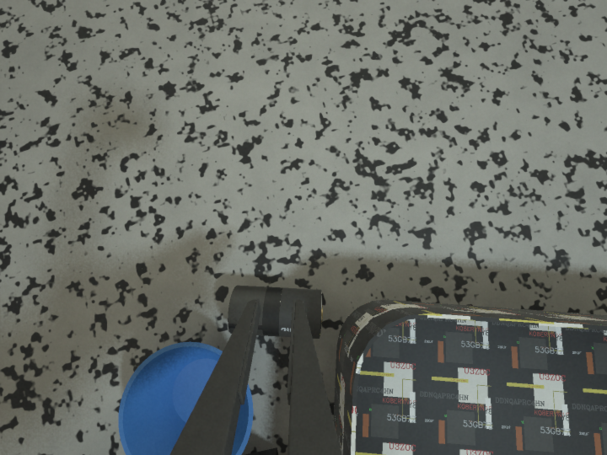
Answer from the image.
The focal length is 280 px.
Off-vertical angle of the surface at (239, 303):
70 degrees
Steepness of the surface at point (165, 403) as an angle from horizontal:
61 degrees
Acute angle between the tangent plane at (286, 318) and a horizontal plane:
7 degrees
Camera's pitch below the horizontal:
80 degrees
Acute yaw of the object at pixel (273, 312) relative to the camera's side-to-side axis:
3 degrees
